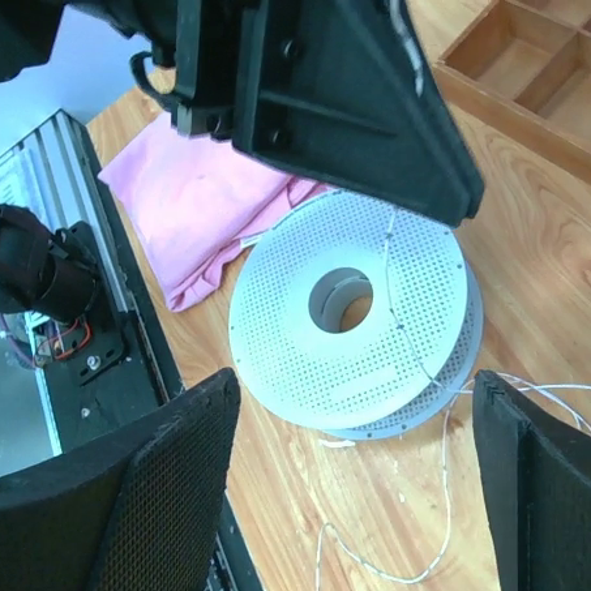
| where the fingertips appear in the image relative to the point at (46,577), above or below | above |
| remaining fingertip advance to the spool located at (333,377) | 15 cm |
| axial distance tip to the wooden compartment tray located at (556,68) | 39 cm |
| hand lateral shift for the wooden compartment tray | 16 cm right |
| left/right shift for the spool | 3 cm left |
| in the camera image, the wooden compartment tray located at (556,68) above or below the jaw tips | above |
